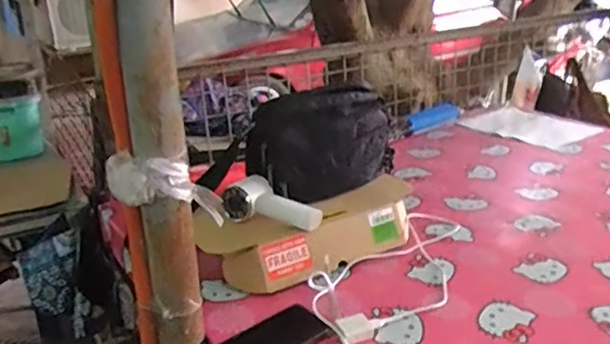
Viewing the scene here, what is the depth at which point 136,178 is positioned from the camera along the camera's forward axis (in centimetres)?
64.4

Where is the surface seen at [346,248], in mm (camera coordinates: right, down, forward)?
(64, 119, 918)

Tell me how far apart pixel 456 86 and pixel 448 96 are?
39 mm

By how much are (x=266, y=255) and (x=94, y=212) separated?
50.5 centimetres

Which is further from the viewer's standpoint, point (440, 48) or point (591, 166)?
point (440, 48)

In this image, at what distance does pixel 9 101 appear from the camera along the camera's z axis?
5.953 ft

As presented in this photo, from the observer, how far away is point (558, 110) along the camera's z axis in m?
1.824

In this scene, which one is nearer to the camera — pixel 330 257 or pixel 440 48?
pixel 330 257

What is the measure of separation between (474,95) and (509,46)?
0.181 m

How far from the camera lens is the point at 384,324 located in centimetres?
78.4

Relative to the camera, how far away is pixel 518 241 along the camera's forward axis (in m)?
0.995

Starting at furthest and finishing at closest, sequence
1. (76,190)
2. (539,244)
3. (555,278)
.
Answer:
(76,190), (539,244), (555,278)

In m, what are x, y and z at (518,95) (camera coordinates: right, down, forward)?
(0.657, -0.234, 1.825)

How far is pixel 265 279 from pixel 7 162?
135.0cm

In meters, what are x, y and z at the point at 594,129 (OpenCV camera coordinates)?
(0.740, -0.109, 1.520)

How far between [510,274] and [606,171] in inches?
20.92

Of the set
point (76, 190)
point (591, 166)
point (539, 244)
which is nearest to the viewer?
point (539, 244)

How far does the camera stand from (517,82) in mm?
1830

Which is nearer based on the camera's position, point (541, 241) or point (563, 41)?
point (541, 241)

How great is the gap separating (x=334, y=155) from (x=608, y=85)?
158.6 cm

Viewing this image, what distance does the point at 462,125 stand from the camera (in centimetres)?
159.8

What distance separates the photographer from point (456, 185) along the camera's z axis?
123.0cm

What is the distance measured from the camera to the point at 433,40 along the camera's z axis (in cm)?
171.6
